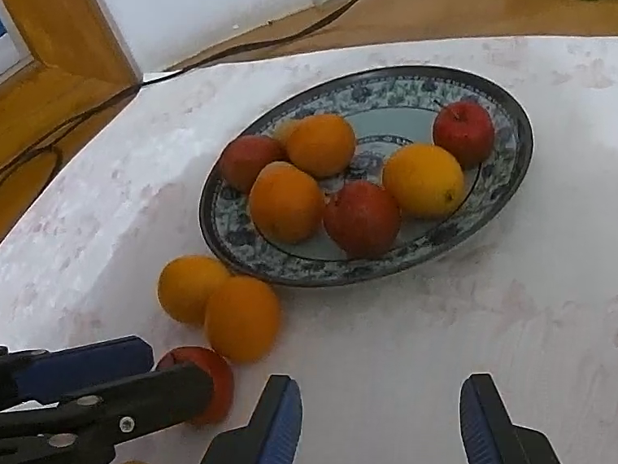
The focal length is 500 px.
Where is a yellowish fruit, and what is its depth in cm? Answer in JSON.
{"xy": [424, 177], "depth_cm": 20.6}
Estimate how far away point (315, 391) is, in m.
0.187
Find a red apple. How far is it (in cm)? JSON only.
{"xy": [461, 129], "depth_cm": 22.5}
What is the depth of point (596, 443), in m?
0.147
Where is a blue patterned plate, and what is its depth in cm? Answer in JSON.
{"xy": [393, 107], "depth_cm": 29.6}
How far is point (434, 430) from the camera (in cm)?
16.6
